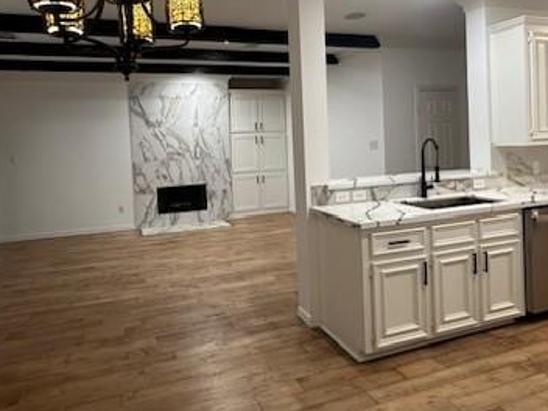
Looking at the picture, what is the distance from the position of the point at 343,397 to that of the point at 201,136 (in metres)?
5.28

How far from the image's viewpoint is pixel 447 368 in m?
2.66

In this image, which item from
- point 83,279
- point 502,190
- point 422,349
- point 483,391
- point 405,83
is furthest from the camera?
point 405,83

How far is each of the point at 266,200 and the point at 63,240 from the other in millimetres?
3489

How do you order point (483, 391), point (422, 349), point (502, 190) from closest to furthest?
point (483, 391)
point (422, 349)
point (502, 190)

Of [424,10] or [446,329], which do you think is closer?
[446,329]

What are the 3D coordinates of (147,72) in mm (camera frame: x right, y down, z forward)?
(-2040, -2152, 6084)

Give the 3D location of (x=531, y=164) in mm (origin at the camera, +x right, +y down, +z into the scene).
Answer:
(2389, -418, 3851)

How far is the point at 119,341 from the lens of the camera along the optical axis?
307cm

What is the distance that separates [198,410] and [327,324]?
1.15 meters

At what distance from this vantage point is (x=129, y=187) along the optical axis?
6.64m

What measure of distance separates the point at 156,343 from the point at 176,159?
4270mm

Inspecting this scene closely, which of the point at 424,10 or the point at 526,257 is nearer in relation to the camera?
the point at 526,257

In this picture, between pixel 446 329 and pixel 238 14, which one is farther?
pixel 238 14

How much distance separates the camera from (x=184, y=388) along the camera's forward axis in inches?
98.4

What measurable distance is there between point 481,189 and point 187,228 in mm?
4519

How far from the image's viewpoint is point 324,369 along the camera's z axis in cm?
267

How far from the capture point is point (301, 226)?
320 centimetres

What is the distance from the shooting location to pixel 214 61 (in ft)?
17.3

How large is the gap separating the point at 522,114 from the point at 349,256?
2.03m

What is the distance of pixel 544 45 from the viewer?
10.9 ft

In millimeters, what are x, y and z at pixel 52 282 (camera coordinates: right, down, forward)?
(-2392, 795, 4326)

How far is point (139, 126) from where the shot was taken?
6523mm
